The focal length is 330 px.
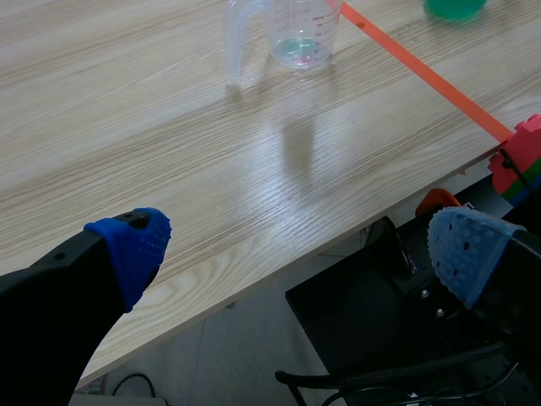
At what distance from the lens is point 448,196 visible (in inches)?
20.33

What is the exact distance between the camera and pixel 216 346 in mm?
920

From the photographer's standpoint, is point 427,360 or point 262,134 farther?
point 427,360

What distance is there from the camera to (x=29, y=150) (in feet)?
1.11

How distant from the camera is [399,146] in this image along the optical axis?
1.052 feet

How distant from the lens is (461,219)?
0.317 feet

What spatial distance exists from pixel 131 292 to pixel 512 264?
103 millimetres

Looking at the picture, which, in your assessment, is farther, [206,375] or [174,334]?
[206,375]

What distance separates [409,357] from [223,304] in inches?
11.92

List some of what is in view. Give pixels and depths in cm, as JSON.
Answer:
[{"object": "cup", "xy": [300, 30], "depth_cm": 33.7}]

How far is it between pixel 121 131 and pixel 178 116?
0.201 feet

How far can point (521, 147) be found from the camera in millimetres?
298

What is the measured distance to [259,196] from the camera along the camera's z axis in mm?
299

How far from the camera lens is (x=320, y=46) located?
36.1 cm

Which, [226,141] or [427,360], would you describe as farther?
[427,360]

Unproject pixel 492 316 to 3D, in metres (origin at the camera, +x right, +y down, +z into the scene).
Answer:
(0.058, 0.028, 0.088)

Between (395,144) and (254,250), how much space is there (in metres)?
0.17

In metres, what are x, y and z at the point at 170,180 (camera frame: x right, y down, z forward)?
(-0.097, -0.028, 0.312)
